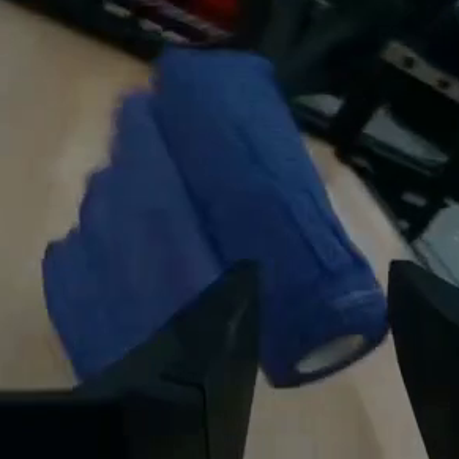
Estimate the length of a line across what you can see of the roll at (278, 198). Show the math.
Actual size ≈ 3.7 cm
Edges: (204, 231), (320, 181)
Size in pixels = √((320 − 204)² + (231 − 181)²) = 126 px
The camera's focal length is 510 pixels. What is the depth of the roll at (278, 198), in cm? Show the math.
Depth = focal length × actual size ÷ size in pixels = 510 × 3.7 ÷ 126 = 15.0 cm
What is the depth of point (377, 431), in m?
0.267
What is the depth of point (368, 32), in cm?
22.7
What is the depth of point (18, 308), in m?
0.212
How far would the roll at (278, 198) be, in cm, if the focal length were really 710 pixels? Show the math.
Depth = focal length × actual size ÷ size in pixels = 710 × 3.7 ÷ 126 = 20.8 cm
